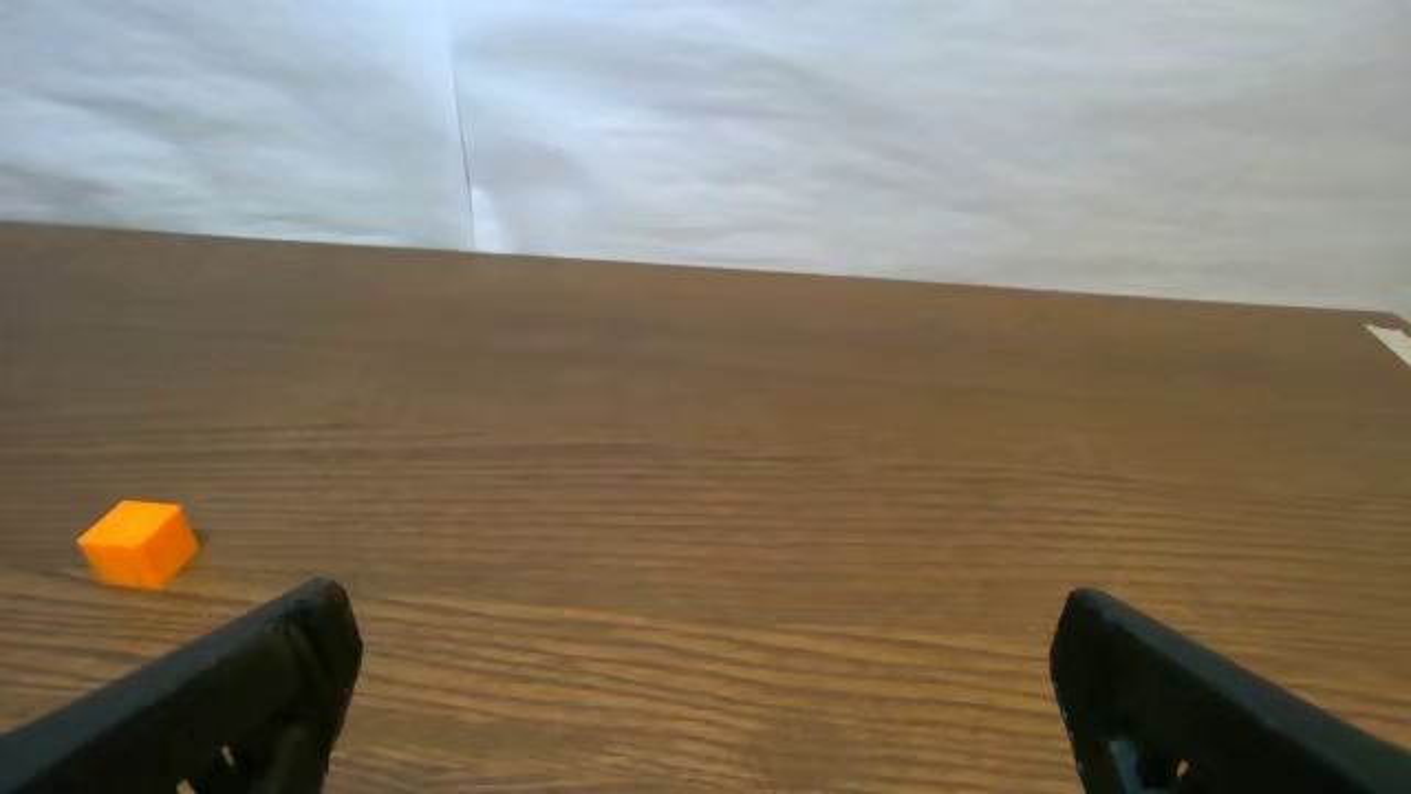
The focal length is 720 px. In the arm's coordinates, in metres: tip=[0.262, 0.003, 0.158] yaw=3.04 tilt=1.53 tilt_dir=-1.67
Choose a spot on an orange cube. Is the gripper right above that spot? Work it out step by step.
Orange cube: at (139, 543)
Going straight down, the gripper lands: below the picture
Offset right in the picture ≈ -0.237 m
Offset up in the picture ≈ 0.157 m
Picture right, in the arm's axes = (cos(yaw), sin(yaw)) = (cos(3.04), sin(3.04)) = (-0.995, 0.101)
Picture up, in the arm's axes = (-sin(yaw), cos(yaw)) = (-0.101, -0.995)
Move = offset right × picture right + offset up × picture up = -0.237 × (-0.995, 0.101) + 0.157 × (-0.101, -0.995) = (0.220, -0.180) m
New position = tip + move = (0.262, 0.003) + (0.220, -0.180) = (0.482, -0.177) m
Length of the move = √(0.220² + (-0.180)²) = 0.284 m
Lined up (within 0.02 m)? 0.284 ≥ 0.02, so no
